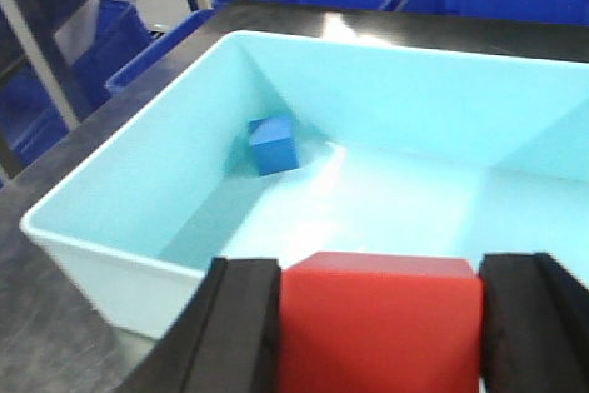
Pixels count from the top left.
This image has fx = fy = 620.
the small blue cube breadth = 3.5 cm.
